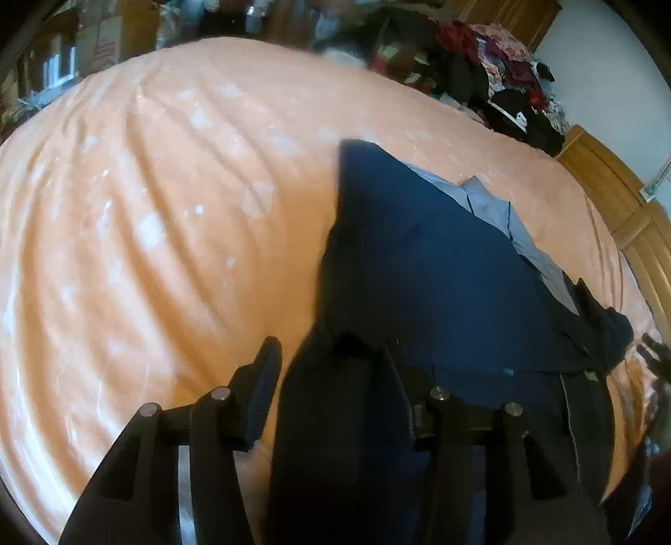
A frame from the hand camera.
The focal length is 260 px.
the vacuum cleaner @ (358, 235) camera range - not found
peach bedspread in frame - 1
